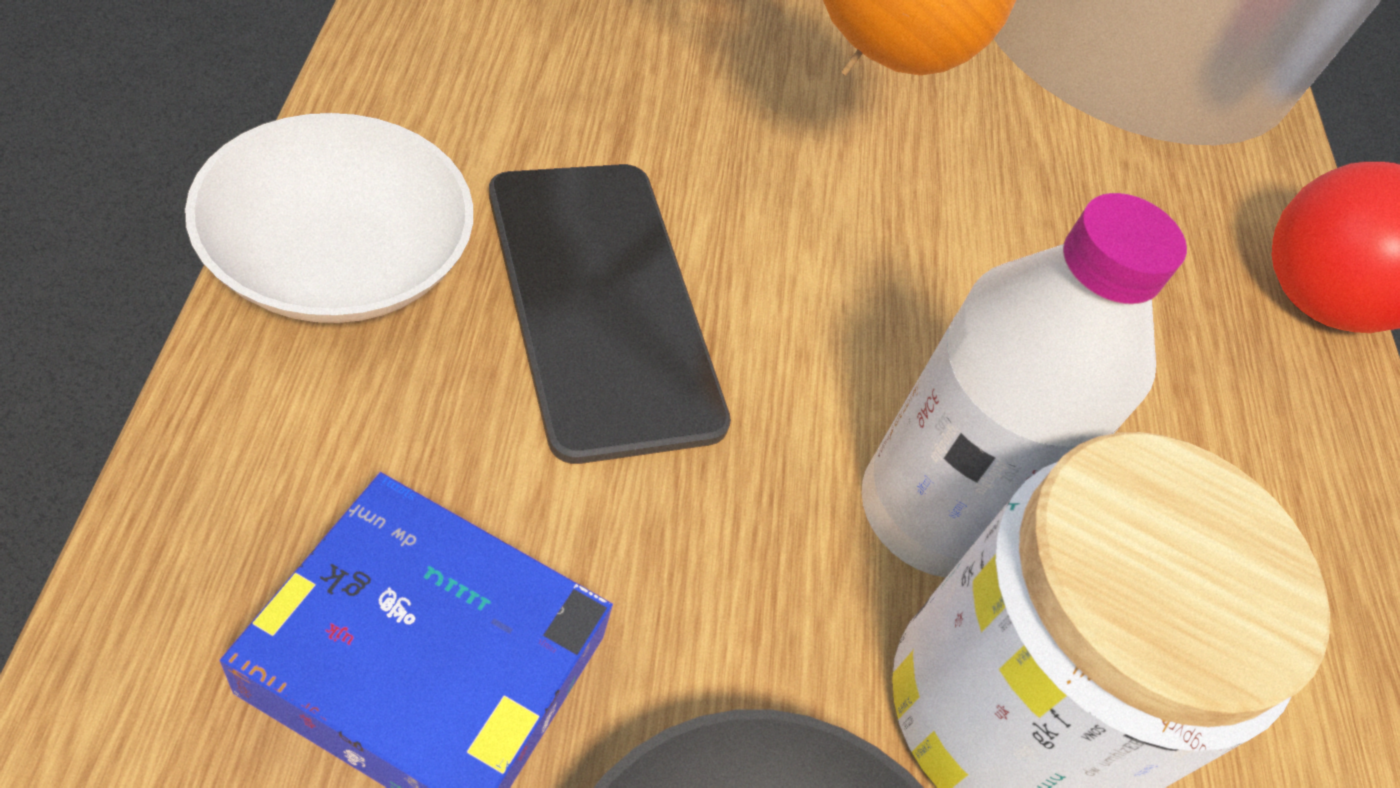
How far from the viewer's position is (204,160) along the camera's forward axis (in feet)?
4.16

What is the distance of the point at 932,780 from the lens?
0.37 m

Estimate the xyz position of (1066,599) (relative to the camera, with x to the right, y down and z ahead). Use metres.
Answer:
(0.093, 0.052, 0.287)

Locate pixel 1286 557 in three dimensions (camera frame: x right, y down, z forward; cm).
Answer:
(15.8, 4.4, 30.7)

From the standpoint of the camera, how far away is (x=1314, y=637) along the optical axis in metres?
0.29

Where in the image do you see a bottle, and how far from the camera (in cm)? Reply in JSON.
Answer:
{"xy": [1023, 380], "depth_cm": 33.2}

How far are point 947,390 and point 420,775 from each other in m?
0.19

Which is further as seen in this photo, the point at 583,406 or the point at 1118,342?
the point at 583,406

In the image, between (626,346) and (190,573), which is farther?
(626,346)

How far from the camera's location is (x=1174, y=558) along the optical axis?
0.30 m

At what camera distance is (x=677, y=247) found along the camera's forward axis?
488 millimetres

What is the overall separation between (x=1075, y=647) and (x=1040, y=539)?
1.12 inches

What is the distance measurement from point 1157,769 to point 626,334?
24.1 centimetres

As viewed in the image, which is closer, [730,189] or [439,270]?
[439,270]

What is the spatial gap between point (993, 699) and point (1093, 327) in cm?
10.9

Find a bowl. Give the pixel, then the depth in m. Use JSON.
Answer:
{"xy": [329, 216], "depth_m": 0.457}

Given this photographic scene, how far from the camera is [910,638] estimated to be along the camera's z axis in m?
0.38

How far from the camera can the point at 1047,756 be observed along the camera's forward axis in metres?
0.32

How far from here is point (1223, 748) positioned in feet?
0.96
